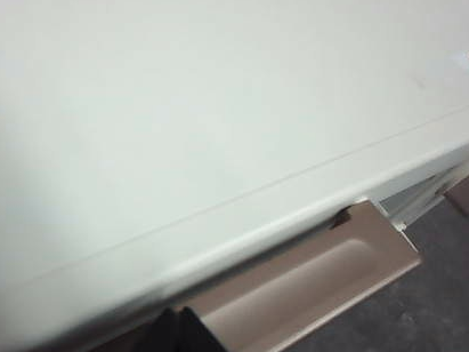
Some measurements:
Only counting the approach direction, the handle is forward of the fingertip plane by 2.4 cm.
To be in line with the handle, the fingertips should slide 3.3 cm to the right.
